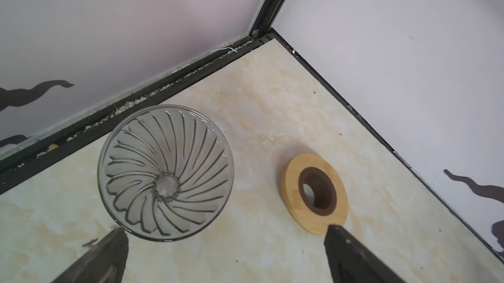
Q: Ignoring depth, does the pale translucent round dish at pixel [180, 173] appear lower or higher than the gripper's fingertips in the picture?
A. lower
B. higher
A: B
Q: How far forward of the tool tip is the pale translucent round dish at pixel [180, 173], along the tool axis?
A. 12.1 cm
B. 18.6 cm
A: A
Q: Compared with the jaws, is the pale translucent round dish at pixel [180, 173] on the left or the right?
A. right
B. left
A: B
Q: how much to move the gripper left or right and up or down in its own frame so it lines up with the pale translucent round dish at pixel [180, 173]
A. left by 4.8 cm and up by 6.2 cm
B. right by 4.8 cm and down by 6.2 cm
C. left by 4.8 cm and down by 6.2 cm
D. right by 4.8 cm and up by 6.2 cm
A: C
